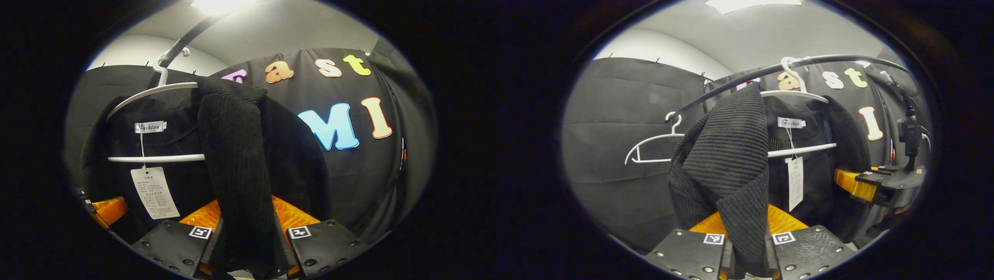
<question>what is distance of pixel (766, 57) to the camera</question>
<answer>around 220.8 cm</answer>
<question>From the camera's point of view, which is nearer: pixel (845, 156) or pixel (680, 107)?</question>
<answer>pixel (845, 156)</answer>
<question>I'm trying to figure out if pixel (739, 83) or pixel (777, 94) is closer to the camera. Which?</question>
<answer>pixel (777, 94)</answer>
<question>I want the one farther from the camera, pixel (842, 142) or pixel (711, 171).</question>
<answer>pixel (842, 142)</answer>
<question>Tell me how far it is between pixel (842, 142) and pixel (845, 156).</question>
<answer>around 2.7 cm</answer>
<question>What's the as-the-crow-flies distance from pixel (739, 83) to pixel (766, 57)?</question>
<answer>around 289.1 cm</answer>
<question>Between pixel (777, 94) and pixel (680, 107), how far is it?</question>
<answer>around 109.6 cm</answer>
